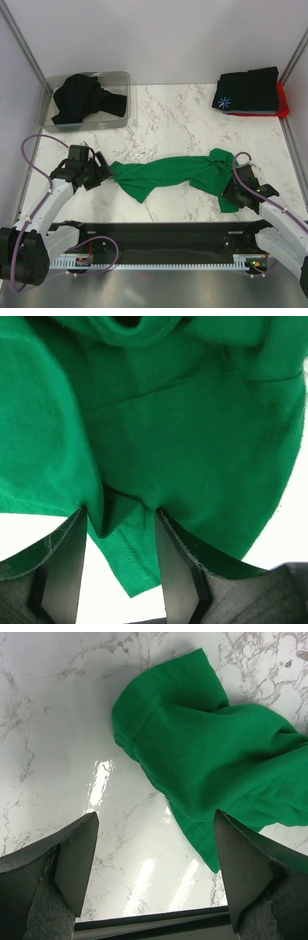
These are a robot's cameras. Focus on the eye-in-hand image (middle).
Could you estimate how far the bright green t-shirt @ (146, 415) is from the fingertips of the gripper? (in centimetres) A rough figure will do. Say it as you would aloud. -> six centimetres
